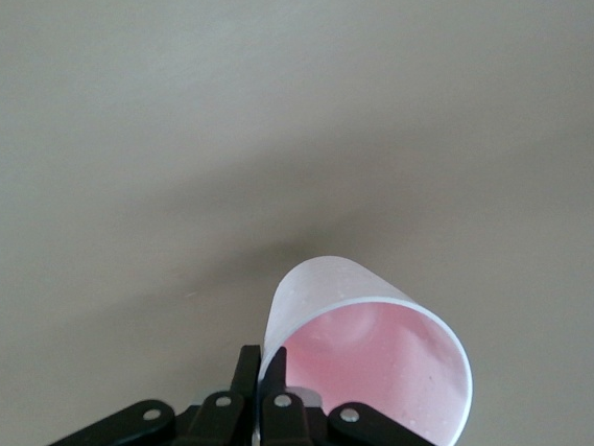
Is it the spot at (x=496, y=10) or the cup at (x=369, y=354) that's closer to the camera?
The cup at (x=369, y=354).
Which is nearer to us in this shot, the spot at (x=36, y=321) or the spot at (x=256, y=369)?
The spot at (x=256, y=369).
Can you tell how far the spot at (x=66, y=84) is from the camera? Measure in cm.
30 centimeters.
Estimate the camera's range to the spot at (x=268, y=422). Measure in cm.
11 centimeters.
Taking depth into account, what's the distance between the cup at (x=369, y=354) and the spot at (x=36, y=321)? Measure in cm.
31 centimeters.
Which one is closer to the lens, the spot at (x=445, y=327) or the spot at (x=151, y=440), in this image?
The spot at (x=151, y=440).
